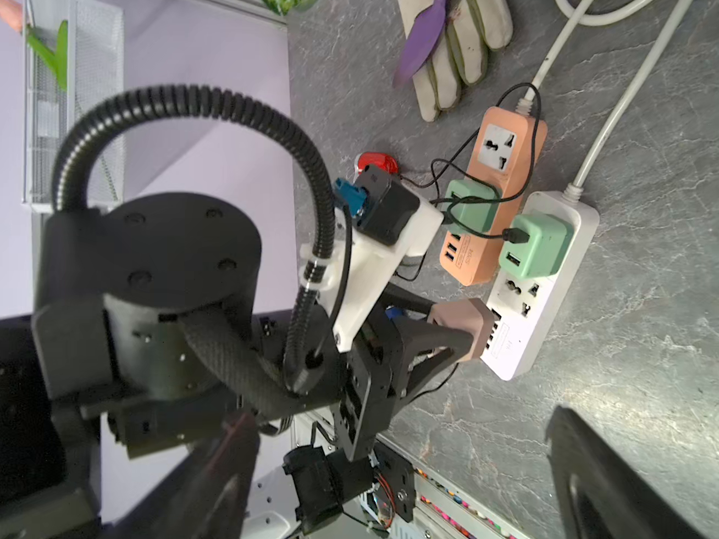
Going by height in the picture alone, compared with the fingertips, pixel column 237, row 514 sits lower.
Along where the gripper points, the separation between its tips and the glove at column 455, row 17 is 15.2 inches.
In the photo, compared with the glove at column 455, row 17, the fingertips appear lower.
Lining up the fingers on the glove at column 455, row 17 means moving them 2.3 inches right and 3.7 inches up.
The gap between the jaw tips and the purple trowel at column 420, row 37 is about 16.5 inches.
